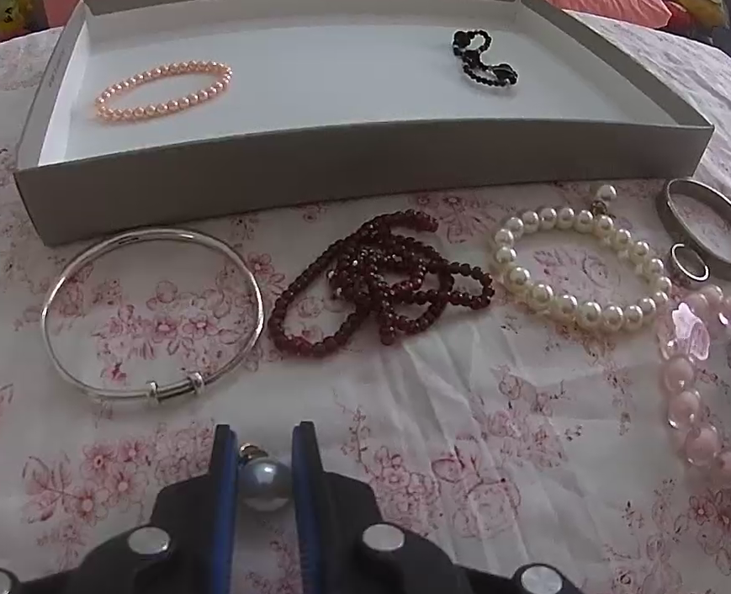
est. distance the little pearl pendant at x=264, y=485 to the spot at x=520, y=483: 2.7 inches
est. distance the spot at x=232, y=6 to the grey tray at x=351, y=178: 7.9 inches
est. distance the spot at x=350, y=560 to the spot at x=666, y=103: 11.8 inches
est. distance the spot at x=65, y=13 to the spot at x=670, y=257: 76.5 inches
